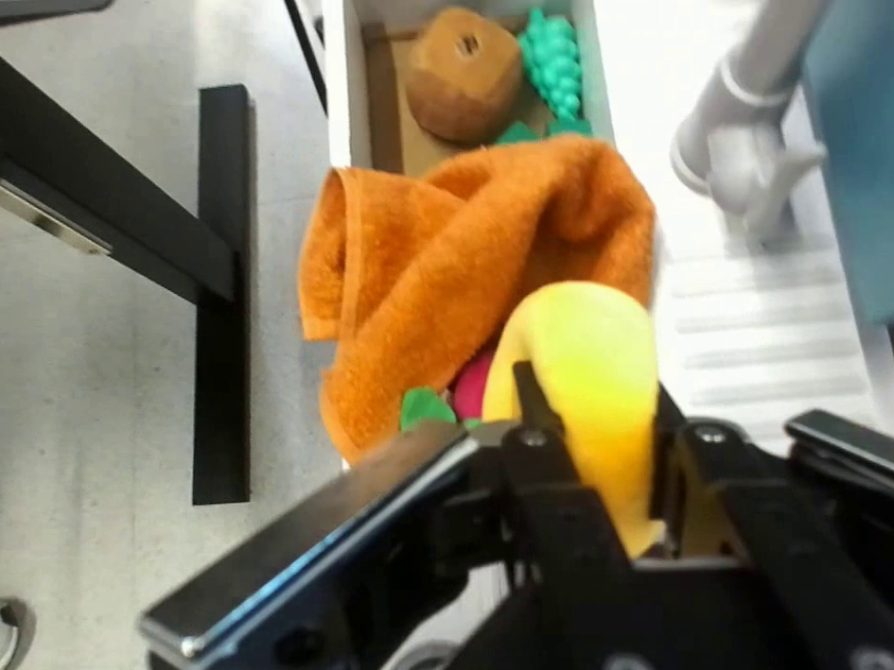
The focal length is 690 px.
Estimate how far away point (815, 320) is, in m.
0.364
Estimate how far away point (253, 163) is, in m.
1.105
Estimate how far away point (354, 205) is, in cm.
35.7
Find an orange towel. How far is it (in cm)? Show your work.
Position in the image: (429, 251)
Opposite edges: (305, 337), (624, 162)
Span in the image = √((624 - 305)² + (337 - 162)²) = 364 px
Real span ≈ 18.9 cm
Depth = focal length · real span / span in the image = 690 · 18.9 / 364 = 35.8 cm
